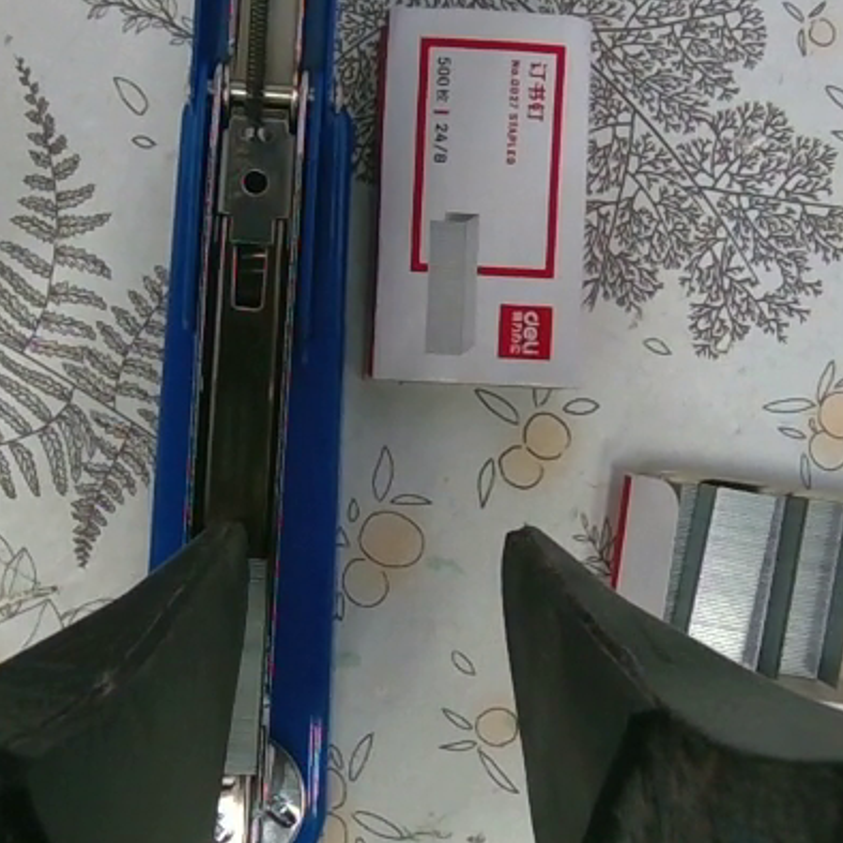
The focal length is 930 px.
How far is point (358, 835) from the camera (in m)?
0.183
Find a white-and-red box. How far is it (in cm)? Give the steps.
Position in the image: (480, 200)
Endpoints: (476, 383), (488, 11)
Size in the image = √((488 − 476)² + (383 − 11)²) = 372 px
Real size ≈ 6.8 cm
Distance from the camera = focal length × real size / size in the image = 930 × 6.8 / 372 = 17.0 cm
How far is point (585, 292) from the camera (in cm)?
18.3
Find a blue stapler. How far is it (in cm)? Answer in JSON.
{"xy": [315, 232], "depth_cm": 15.5}
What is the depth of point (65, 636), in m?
0.097
